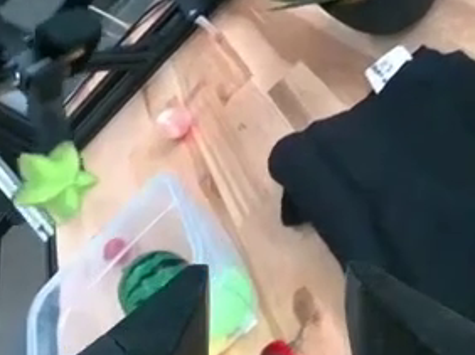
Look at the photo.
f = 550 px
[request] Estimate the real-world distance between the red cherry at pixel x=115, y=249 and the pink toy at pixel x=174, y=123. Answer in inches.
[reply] 7.3 inches
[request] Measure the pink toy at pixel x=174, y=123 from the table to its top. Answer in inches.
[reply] 1.1 inches
